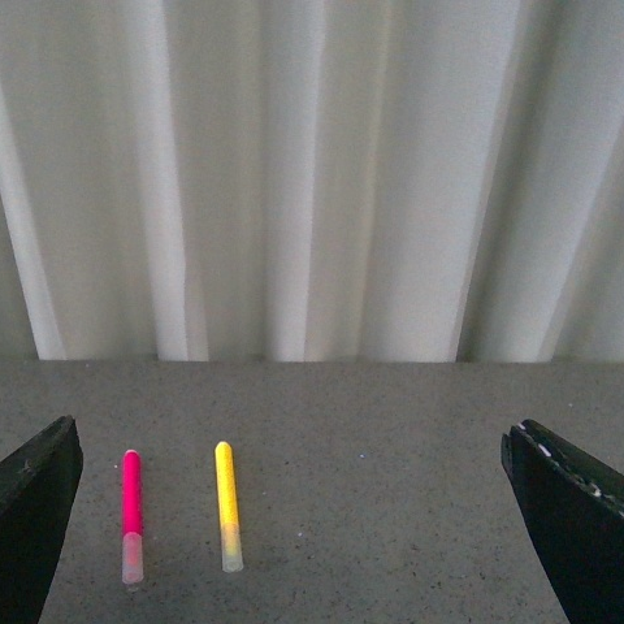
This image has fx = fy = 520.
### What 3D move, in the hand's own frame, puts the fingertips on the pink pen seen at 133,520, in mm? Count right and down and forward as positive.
[-99, 289, 209]

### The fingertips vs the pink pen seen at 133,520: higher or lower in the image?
higher

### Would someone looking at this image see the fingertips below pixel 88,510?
no

